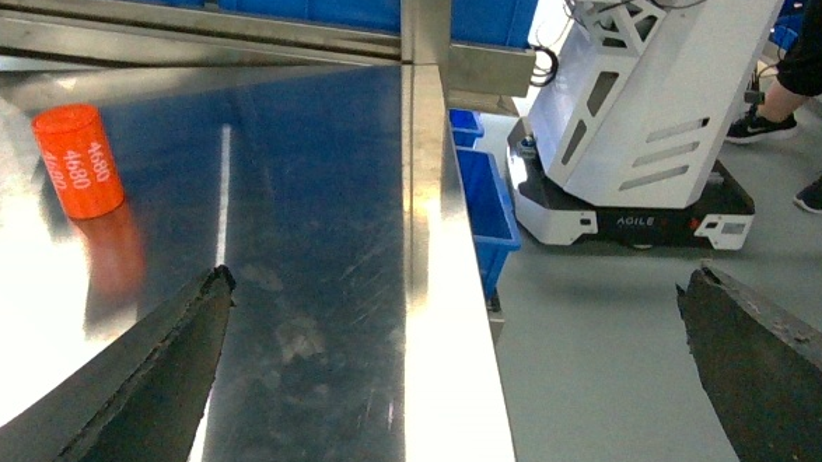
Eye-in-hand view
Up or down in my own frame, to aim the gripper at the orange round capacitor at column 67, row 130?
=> down
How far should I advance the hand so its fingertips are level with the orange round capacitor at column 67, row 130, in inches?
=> about 11.4 in
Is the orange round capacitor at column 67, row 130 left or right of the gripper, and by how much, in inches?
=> left: 10.3 in
